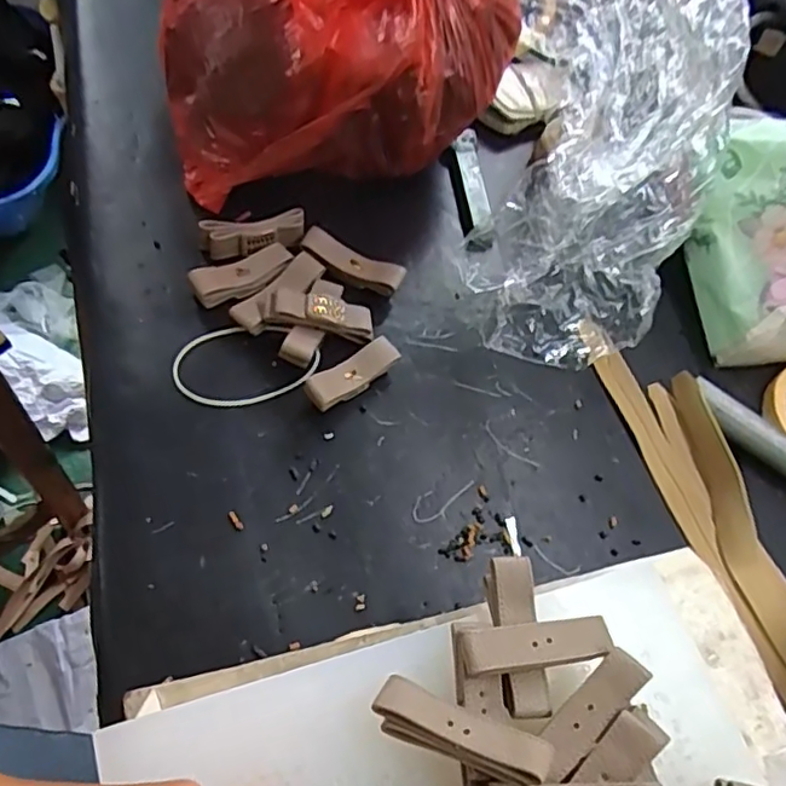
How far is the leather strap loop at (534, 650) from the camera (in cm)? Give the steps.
Edge pixels: (457, 654), (611, 638)
Actual size ≈ 6.3 cm
Size in the image = √((611 - 457)² + (654 - 638)²) = 155 px
Focal length ≈ 680 px
Distance from the camera = focal length × actual size / size in the image = 680 × 6.3 / 155 = 27.6 cm
